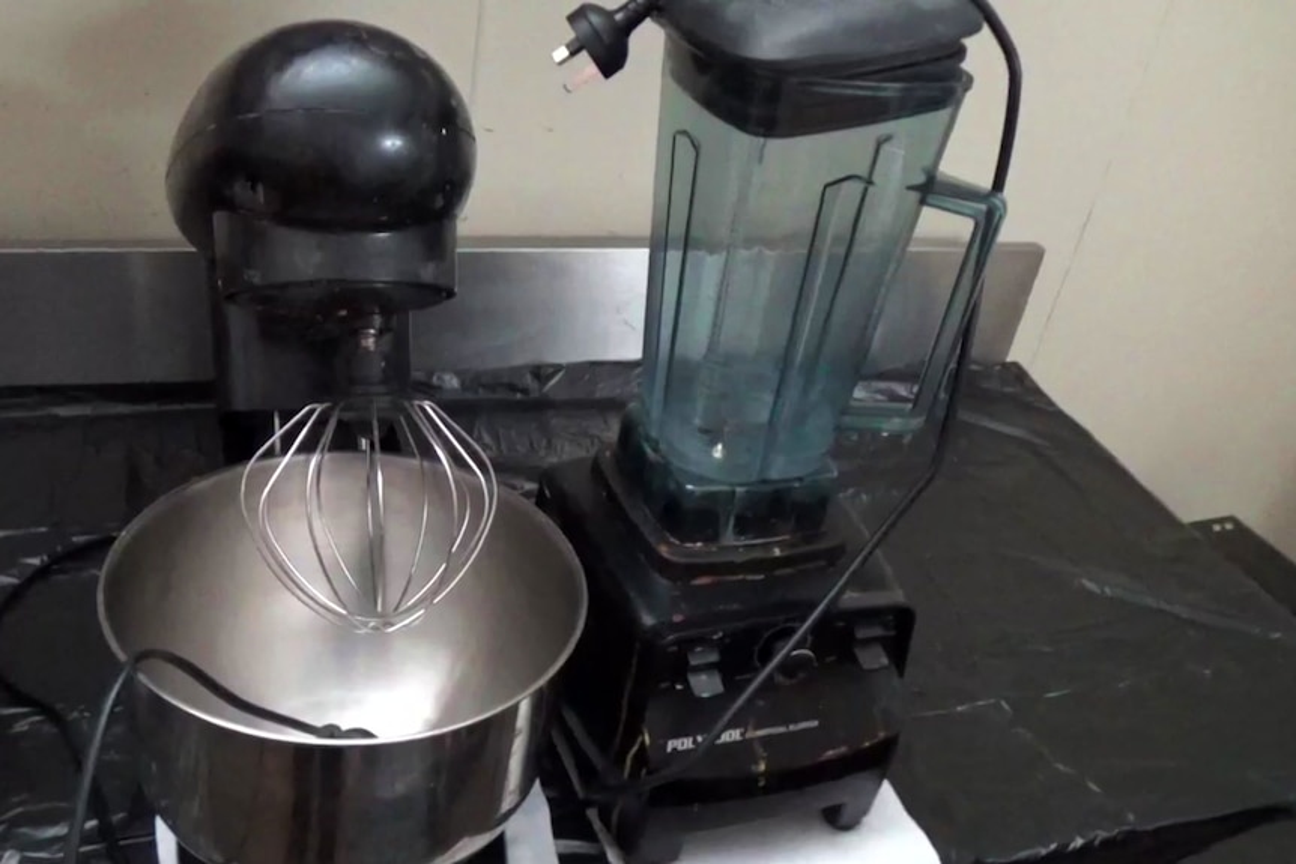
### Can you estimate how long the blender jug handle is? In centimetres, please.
12.4

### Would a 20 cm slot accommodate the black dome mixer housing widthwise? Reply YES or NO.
YES.

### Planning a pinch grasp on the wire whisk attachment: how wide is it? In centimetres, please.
11.7

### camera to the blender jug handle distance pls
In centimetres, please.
91.3

